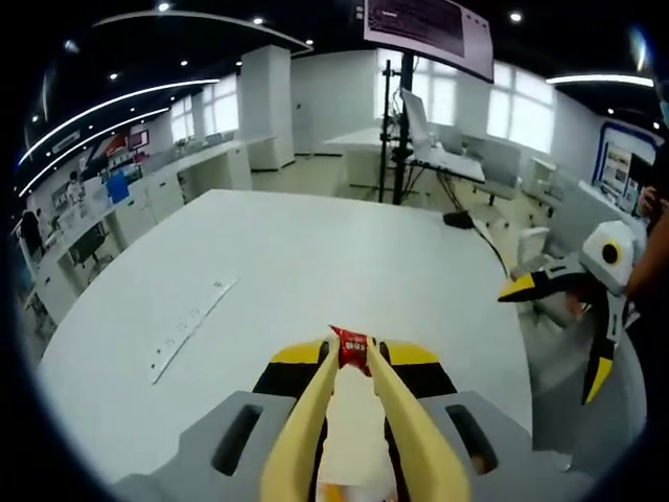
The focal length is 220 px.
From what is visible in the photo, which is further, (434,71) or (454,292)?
(434,71)

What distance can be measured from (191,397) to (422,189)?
2833 mm

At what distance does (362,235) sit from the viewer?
0.56 meters

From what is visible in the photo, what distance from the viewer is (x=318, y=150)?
14.174 ft

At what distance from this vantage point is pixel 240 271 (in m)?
0.44

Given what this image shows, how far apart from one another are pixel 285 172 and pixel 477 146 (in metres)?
3.52

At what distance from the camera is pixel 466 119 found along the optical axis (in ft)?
10.72

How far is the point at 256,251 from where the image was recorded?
50.1 centimetres

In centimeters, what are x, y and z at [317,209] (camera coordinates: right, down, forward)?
(-10.7, -11.9, 67.9)

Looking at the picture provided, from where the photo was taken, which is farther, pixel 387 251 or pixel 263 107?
pixel 263 107

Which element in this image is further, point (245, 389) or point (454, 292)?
point (454, 292)

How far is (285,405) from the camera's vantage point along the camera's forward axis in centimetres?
5.6

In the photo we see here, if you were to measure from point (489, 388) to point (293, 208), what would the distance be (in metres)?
0.69

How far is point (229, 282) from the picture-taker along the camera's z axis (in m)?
0.41

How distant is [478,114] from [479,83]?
686 mm

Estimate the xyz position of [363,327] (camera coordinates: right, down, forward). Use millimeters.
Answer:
(19, 127, 334)

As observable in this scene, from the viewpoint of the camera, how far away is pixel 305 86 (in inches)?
142.29

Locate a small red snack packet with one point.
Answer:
(354, 349)
